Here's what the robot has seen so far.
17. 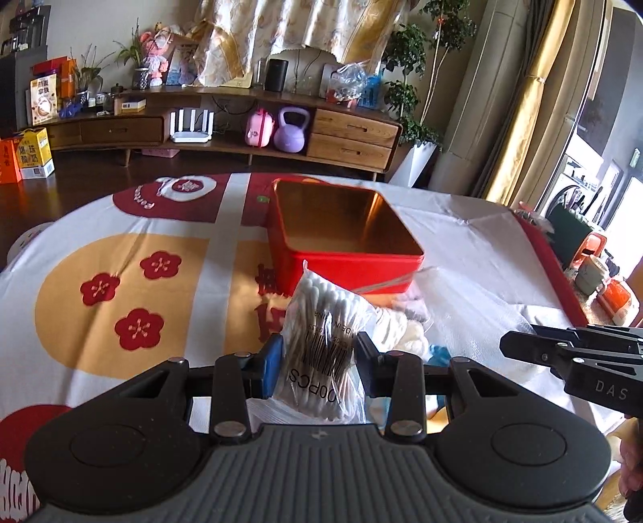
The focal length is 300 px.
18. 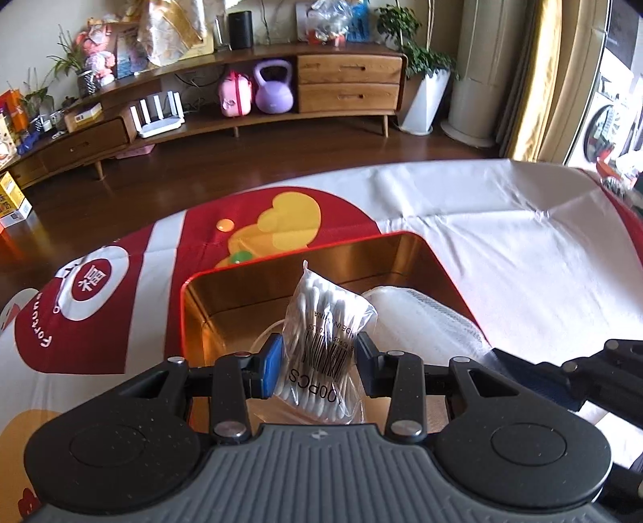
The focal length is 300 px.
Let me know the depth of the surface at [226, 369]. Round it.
About 9 cm.
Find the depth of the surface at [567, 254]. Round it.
That's 29 cm.
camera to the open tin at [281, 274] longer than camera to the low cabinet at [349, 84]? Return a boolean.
False
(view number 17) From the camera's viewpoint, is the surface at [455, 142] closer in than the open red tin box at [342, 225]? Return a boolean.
False
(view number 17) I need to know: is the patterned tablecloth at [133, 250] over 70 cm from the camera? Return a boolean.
False
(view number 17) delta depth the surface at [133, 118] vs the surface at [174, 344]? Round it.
Just about 104 cm.
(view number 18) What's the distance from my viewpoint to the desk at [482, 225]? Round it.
The depth is 32 cm.
